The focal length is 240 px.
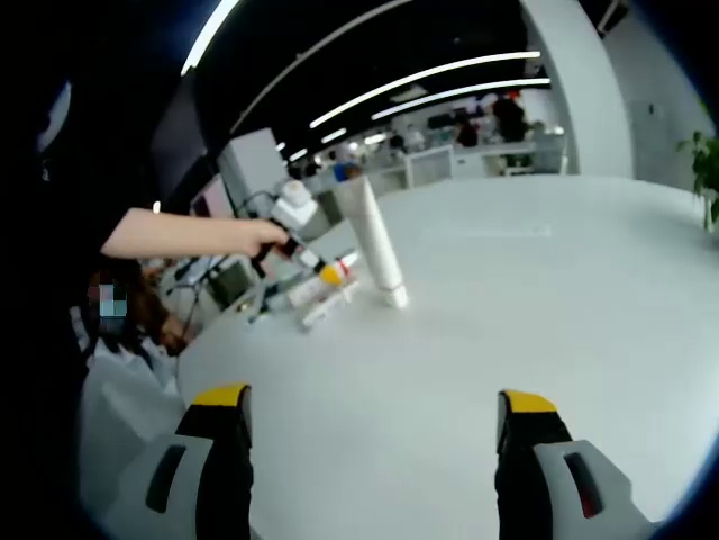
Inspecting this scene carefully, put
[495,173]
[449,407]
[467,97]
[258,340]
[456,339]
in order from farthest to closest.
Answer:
[467,97]
[495,173]
[258,340]
[456,339]
[449,407]

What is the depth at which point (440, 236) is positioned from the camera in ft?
1.667

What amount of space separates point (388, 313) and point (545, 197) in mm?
569

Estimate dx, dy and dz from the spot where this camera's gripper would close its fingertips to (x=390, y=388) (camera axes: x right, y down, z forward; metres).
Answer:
(0.006, 0.056, 0.103)

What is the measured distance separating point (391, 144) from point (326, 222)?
95.87 inches

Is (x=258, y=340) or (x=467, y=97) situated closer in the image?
(x=258, y=340)

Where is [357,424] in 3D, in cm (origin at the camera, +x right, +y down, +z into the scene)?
(-1.6, 14.0, 20.3)

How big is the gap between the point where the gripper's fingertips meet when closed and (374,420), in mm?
109

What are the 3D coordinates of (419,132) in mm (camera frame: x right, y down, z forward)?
(982, -3199, 4352)

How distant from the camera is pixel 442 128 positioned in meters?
4.136

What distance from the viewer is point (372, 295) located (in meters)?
0.400

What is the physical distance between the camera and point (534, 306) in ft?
0.807

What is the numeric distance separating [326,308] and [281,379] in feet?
0.438

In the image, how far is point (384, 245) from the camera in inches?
11.95

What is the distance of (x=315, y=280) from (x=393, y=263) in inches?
7.73

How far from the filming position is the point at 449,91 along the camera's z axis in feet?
11.742

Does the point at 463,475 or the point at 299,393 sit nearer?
the point at 463,475

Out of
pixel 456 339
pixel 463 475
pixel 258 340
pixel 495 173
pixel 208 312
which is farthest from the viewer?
pixel 495 173

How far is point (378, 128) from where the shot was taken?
4.547 metres

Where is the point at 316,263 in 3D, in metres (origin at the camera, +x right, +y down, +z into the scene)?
(-0.094, -0.029, 0.384)

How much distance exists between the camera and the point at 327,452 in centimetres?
18.2

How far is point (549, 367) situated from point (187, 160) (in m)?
0.979

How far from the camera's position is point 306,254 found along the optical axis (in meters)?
0.371

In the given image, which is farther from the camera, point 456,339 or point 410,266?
point 410,266

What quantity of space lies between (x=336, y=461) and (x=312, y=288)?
1.059 feet

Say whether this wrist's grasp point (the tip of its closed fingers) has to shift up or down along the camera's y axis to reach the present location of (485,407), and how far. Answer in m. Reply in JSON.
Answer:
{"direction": "down", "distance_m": 0.056}

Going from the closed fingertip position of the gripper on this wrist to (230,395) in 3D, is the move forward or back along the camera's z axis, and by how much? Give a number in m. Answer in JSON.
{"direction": "back", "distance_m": 0.045}
